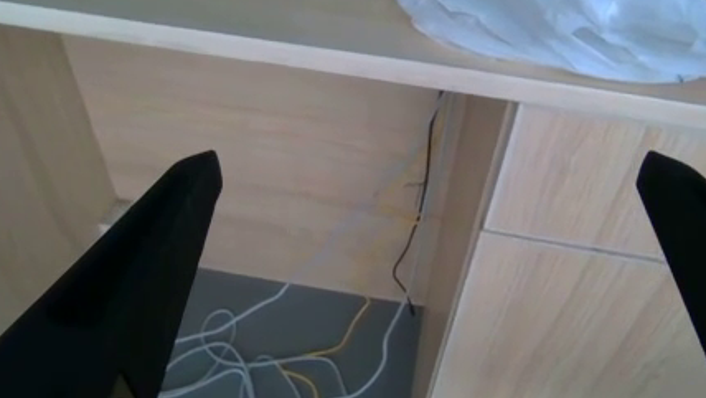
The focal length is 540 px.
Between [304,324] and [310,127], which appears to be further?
[304,324]

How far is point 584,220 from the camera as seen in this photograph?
43.1 cm

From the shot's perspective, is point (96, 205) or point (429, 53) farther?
point (96, 205)

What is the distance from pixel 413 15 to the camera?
1.309ft

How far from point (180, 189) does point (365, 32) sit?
309mm

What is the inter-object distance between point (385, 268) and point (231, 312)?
391 millimetres

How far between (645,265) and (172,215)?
1.491 ft

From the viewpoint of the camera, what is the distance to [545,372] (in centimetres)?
58.9

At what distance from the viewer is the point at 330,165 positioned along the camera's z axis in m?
1.08

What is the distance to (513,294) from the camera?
51.2cm

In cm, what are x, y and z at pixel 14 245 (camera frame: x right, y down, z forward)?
(-60.1, 8.2, 101.5)

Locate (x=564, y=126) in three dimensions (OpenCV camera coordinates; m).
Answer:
(0.154, -0.052, 0.376)

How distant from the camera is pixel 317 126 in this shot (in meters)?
1.02

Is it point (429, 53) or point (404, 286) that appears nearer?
point (429, 53)

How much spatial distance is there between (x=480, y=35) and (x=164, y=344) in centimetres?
32.4

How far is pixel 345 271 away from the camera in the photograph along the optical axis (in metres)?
1.31

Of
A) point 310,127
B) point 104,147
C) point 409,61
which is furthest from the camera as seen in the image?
point 104,147

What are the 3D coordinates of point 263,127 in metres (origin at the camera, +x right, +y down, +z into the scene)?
(-0.166, -0.136, 1.051)

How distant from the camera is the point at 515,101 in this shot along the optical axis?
376 millimetres

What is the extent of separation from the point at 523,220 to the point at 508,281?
82mm

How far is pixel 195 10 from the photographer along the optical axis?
0.41 m

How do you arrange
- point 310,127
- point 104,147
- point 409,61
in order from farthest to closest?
1. point 104,147
2. point 310,127
3. point 409,61

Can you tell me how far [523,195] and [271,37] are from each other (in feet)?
0.75
